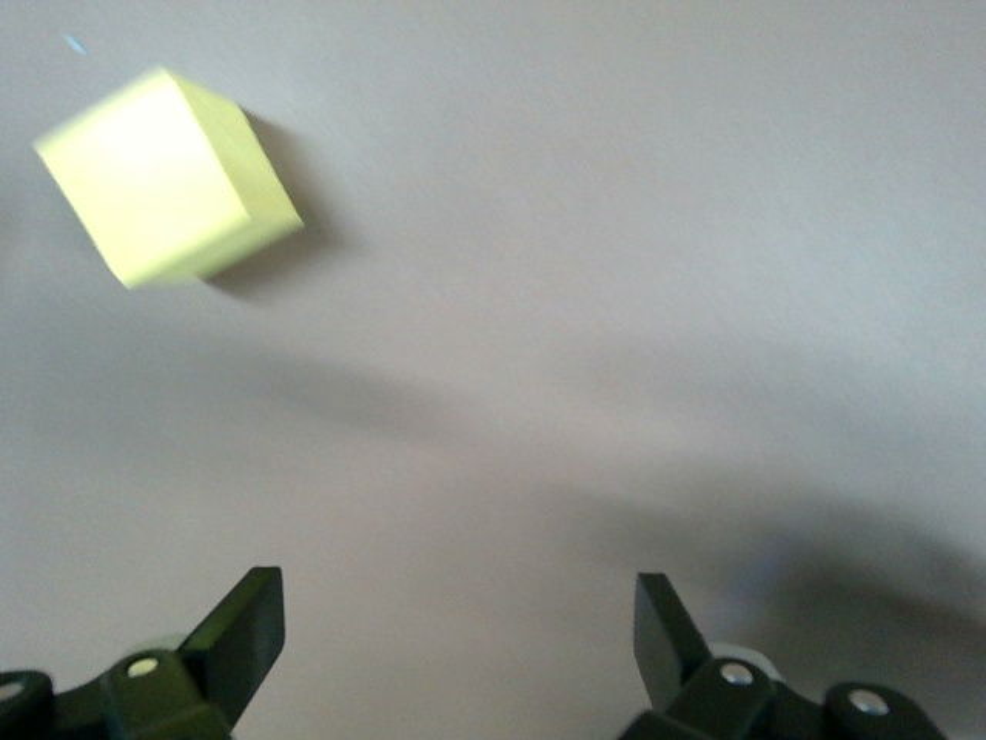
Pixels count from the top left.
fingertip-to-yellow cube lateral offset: 12.1 cm to the left.
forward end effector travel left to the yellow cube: 8.1 cm.
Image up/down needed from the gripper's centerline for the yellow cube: Up.
